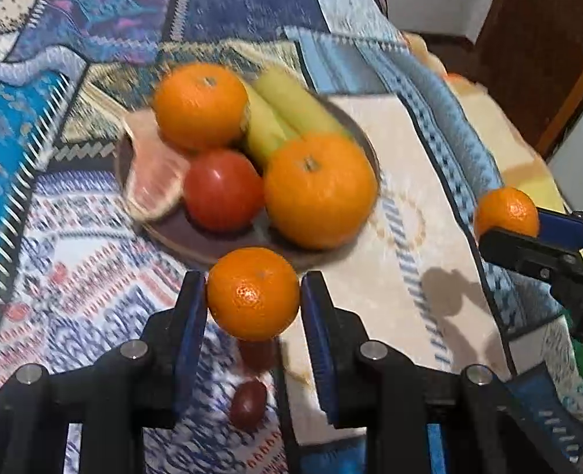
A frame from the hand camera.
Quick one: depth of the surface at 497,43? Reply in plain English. Close to 1612 millimeters.
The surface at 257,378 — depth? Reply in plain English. Approximately 182 millimeters.
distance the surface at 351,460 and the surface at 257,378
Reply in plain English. Straight line: 69 millimeters.
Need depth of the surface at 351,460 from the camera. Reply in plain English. Roughly 159 millimeters.
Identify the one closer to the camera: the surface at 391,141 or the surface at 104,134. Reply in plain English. Looks like the surface at 104,134.
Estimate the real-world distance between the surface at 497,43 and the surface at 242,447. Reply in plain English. The distance is about 2258 millimeters.
